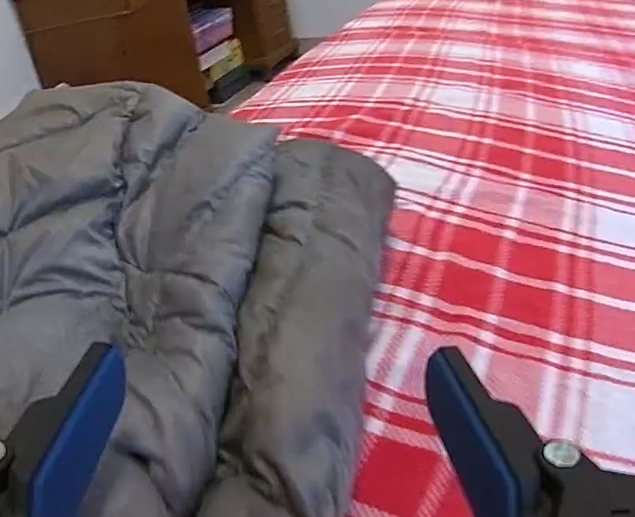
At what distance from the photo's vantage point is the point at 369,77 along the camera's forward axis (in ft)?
1.84

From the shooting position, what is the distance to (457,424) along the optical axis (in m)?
0.10

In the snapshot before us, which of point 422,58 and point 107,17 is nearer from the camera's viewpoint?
point 422,58

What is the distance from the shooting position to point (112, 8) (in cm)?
121.4

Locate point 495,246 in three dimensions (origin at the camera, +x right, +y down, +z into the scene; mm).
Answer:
(117, -6, 313)

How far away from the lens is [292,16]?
7.029ft

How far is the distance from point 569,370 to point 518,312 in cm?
4.8

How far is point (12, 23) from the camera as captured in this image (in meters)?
1.37

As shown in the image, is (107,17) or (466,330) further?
(107,17)

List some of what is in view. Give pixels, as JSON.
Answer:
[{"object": "coat", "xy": [138, 287]}]

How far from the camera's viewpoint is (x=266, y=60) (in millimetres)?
2001

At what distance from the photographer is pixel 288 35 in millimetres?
2128

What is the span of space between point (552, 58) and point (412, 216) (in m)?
0.42

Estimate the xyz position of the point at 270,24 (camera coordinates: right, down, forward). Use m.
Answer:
(-0.191, -1.001, 1.972)

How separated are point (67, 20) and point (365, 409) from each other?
1.55 metres

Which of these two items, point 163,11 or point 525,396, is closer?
point 525,396

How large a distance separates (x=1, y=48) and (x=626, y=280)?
1.84 metres

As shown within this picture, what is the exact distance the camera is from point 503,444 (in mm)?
84
